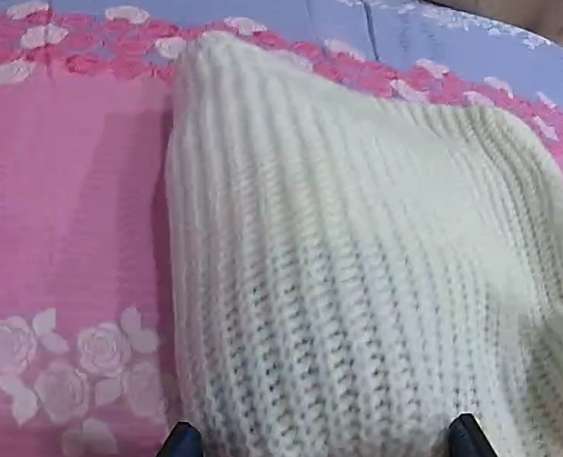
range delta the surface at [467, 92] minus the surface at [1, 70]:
165 millimetres
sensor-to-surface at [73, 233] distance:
198 millimetres
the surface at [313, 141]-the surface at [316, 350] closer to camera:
the surface at [316, 350]
